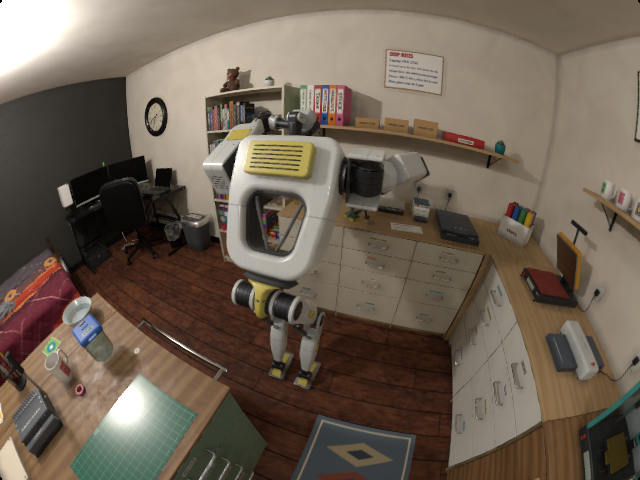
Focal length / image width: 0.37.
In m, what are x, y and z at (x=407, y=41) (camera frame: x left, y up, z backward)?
(-0.647, 1.468, -1.262)

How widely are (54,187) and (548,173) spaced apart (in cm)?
517.4

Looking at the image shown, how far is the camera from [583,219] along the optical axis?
0.84 m

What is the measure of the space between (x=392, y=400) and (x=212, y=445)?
1.19 m

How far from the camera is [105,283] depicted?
1.98 m

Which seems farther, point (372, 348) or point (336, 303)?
point (336, 303)

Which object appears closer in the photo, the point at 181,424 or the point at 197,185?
the point at 181,424

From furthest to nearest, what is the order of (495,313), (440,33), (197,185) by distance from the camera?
(197,185)
(440,33)
(495,313)

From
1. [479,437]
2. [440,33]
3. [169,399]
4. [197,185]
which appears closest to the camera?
[169,399]

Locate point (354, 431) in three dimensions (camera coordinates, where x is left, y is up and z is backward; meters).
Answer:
(-0.202, -1.121, -1.082)

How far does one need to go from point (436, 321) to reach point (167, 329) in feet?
7.12

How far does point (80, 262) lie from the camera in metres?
2.14

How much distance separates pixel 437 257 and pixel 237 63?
7.637ft

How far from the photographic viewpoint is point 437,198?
1.78 m

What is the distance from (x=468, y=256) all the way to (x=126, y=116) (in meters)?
4.40

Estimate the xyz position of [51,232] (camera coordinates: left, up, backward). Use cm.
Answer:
(341.3, 9.5, -165.4)

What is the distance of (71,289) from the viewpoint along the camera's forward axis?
123.2 centimetres

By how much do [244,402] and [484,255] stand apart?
1772 millimetres

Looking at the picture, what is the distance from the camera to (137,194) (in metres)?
2.02

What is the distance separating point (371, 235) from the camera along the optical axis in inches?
57.43

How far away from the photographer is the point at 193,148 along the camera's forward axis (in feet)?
7.59

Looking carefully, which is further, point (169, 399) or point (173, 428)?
point (169, 399)

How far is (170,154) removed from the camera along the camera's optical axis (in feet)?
8.09
